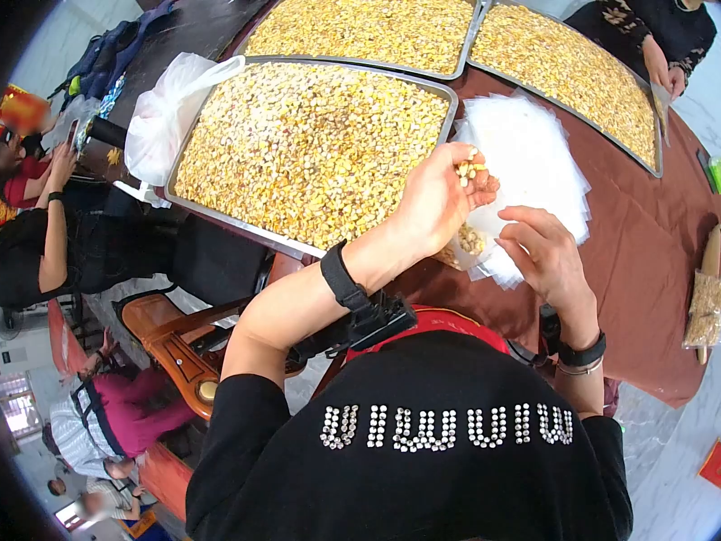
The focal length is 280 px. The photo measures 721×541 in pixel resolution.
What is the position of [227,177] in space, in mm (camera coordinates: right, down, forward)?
(-254, -171, 456)

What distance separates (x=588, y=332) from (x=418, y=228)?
0.706 feet

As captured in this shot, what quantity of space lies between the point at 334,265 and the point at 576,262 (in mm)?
232

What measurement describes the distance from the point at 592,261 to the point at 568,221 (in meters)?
0.132

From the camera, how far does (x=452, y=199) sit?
0.243 meters

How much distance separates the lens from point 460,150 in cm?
20.9

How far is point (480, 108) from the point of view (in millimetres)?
421

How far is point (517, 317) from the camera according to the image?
1.459 feet

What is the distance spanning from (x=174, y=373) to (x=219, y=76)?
2.114 ft

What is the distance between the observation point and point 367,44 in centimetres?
45.0

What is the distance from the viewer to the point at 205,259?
43.21 inches

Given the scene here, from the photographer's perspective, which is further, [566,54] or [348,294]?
[566,54]

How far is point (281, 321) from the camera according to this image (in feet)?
0.844

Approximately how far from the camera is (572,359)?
0.230 meters

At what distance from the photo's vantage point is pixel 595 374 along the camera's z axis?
0.729ft

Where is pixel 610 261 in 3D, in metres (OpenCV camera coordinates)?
(0.527, -0.017, 0.406)

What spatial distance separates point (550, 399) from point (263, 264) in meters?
0.991

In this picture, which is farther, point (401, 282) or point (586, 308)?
point (401, 282)

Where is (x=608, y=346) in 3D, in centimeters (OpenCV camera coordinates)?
(54.8, 17.8, 41.2)

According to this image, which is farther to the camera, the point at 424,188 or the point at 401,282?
the point at 401,282

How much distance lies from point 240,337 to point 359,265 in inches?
5.81
